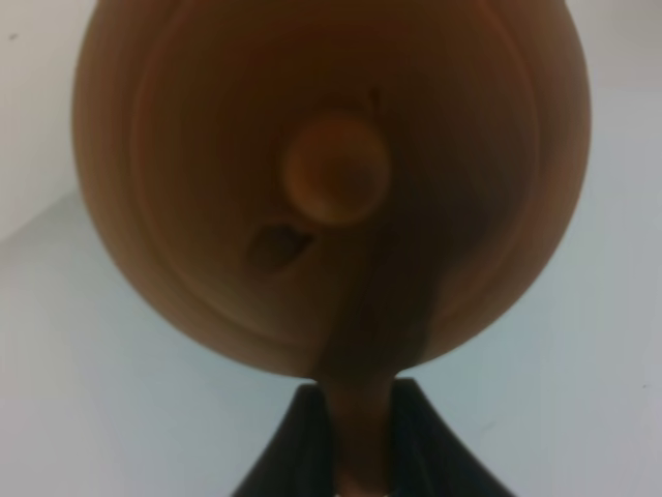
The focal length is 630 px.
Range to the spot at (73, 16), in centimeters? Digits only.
28
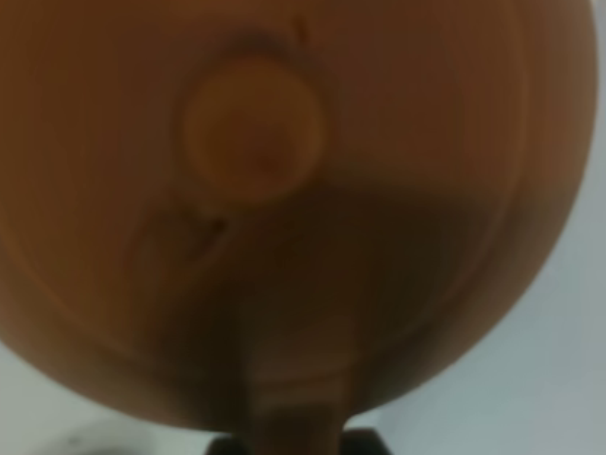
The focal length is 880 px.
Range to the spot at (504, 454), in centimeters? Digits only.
55
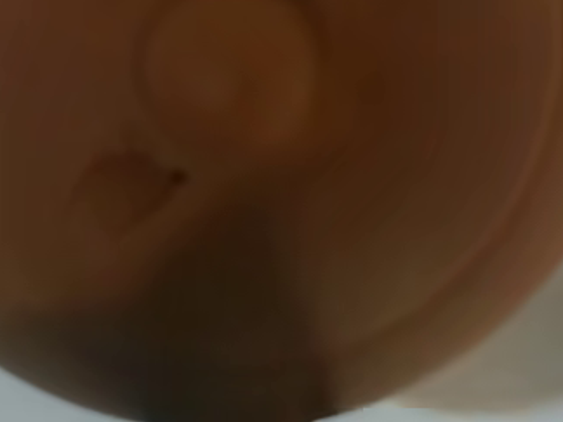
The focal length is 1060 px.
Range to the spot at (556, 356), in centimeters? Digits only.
27
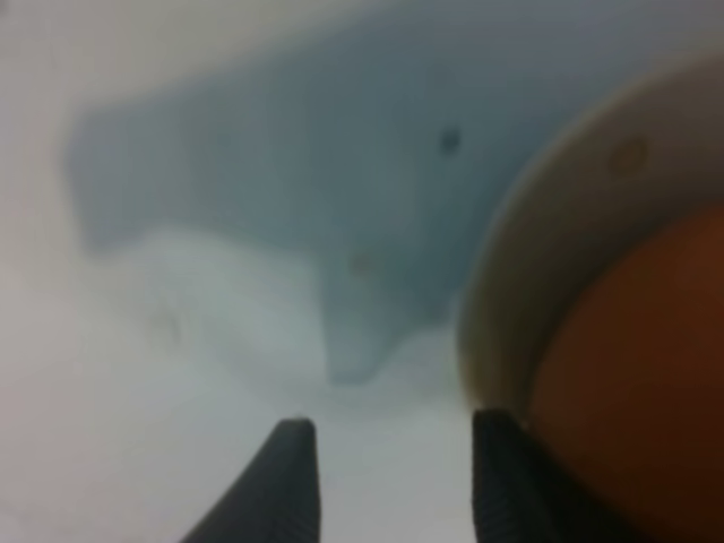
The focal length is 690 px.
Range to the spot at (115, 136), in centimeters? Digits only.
13
